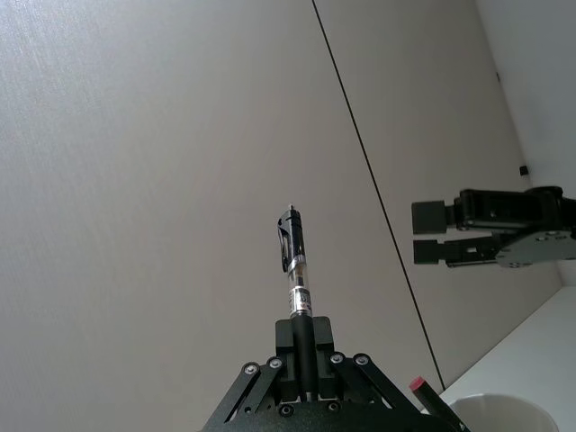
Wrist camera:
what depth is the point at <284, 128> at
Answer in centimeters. 46.5
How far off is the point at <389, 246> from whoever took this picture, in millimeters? 516
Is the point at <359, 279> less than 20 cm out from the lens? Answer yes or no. No
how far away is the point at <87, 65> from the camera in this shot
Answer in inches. 14.3
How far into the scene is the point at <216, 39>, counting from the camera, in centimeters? 44.0
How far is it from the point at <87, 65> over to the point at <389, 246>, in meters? 0.435
